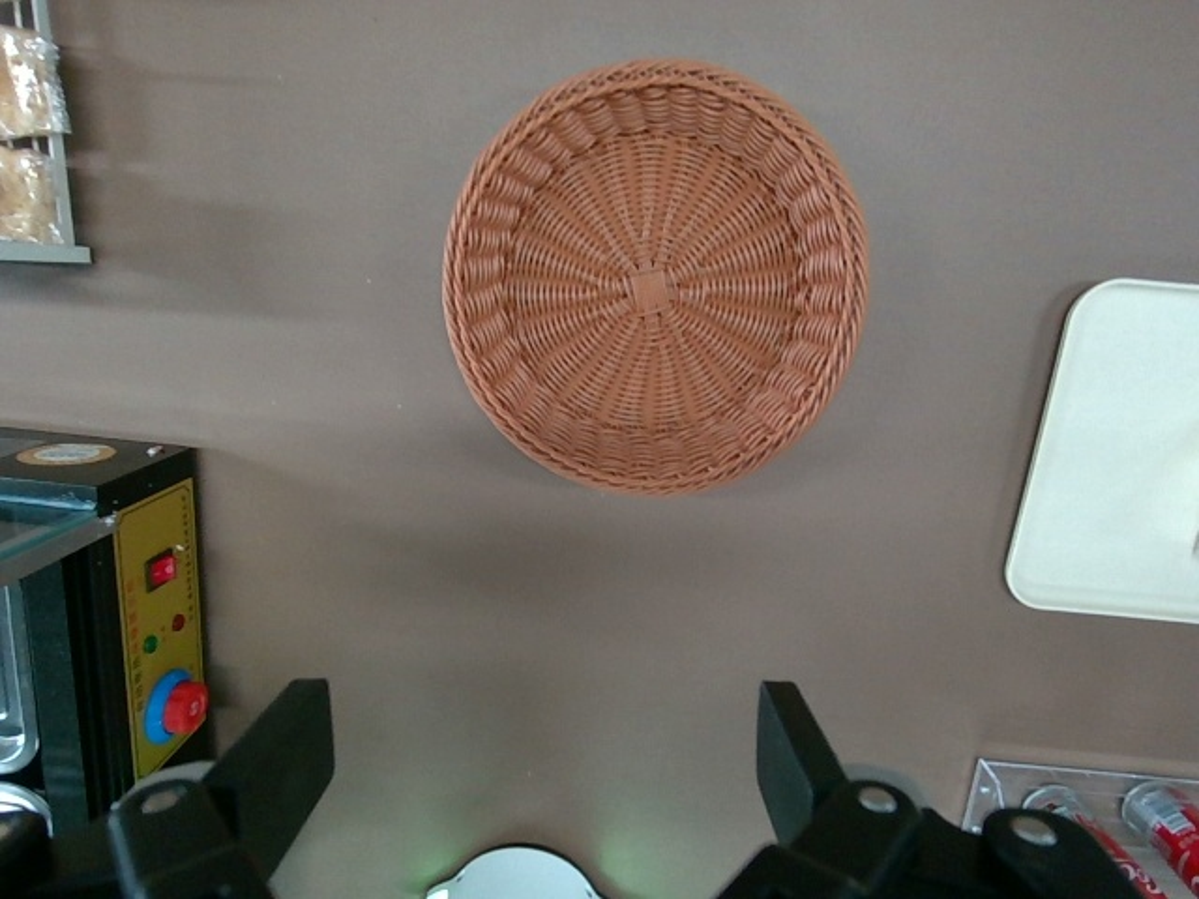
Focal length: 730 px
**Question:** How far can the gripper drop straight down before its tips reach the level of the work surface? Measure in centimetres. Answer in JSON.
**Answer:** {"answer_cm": 42.5}

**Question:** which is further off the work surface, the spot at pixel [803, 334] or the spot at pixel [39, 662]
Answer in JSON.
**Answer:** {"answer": "spot at pixel [39, 662]"}

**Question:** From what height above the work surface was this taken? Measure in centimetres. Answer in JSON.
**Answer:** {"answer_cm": 57.0}

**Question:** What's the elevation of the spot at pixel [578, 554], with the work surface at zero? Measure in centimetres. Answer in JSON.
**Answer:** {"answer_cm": 0.0}

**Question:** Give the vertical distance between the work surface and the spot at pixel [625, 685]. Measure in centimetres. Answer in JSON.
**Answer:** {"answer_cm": 0.0}

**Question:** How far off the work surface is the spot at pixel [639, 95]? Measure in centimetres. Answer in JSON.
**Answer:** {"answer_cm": 4.6}

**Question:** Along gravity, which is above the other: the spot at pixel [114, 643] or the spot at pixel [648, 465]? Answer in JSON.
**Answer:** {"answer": "spot at pixel [114, 643]"}

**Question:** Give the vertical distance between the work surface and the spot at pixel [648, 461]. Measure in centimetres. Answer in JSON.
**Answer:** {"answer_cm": 3.5}

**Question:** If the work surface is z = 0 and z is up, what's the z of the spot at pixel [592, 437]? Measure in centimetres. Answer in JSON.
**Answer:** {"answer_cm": 2.4}

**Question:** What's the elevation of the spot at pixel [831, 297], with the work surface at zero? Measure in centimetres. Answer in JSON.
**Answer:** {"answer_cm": 3.9}

